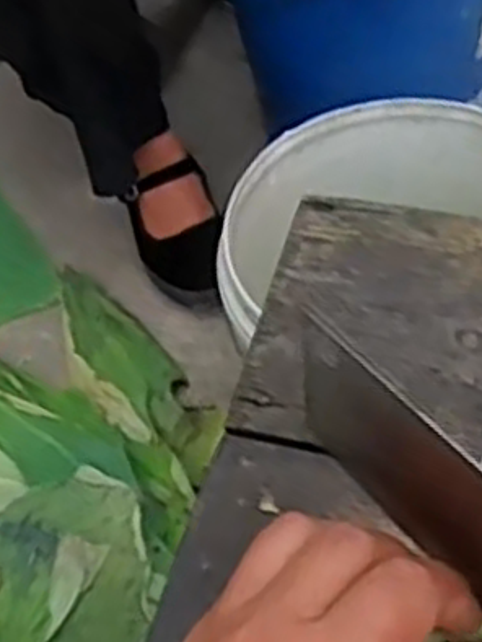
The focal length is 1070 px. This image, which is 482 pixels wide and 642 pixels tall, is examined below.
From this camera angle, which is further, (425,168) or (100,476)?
(100,476)

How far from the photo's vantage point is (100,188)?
37.28 inches

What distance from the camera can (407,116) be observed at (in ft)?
2.803

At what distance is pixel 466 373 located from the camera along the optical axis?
44.9 cm

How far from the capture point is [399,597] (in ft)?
1.064

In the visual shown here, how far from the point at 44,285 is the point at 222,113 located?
32.6cm

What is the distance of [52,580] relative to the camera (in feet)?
2.847

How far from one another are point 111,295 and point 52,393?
131 mm

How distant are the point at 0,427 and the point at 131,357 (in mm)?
140

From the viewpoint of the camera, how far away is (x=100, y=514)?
0.915 meters

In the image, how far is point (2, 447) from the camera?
984 millimetres

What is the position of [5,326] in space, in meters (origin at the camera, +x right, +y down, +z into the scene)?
(-0.242, 0.005, 1.125)

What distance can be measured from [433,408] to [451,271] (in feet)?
0.231

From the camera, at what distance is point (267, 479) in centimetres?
43.7

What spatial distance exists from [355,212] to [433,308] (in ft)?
0.220

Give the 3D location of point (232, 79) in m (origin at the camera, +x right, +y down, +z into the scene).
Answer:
(-0.012, -0.301, 1.317)

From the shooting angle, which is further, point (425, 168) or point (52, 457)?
point (52, 457)

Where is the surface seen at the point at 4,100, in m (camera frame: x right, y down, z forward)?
(-0.297, -0.277, 1.339)

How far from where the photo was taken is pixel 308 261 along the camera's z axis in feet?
1.622

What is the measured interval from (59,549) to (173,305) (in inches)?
11.27
